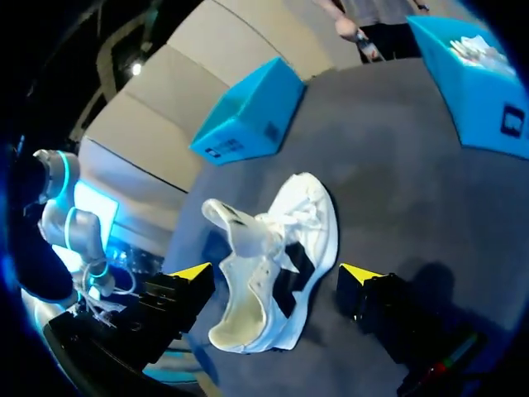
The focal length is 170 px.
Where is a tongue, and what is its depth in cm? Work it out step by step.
Position in the image: (250, 239)
Endpoints: (210, 199), (265, 254)
Size in pixels = sqrt((265 - 210)^2 + (254 - 199)^2) = 78 px
Physical size ≈ 8.0 cm
Depth = focal length * physical size / size in pixels = 170 * 8.0 / 78 = 17.4 cm
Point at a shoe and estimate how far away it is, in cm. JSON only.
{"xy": [285, 247], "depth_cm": 20.2}
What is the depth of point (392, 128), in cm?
24.0
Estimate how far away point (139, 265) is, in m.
1.49
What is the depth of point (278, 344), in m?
0.19
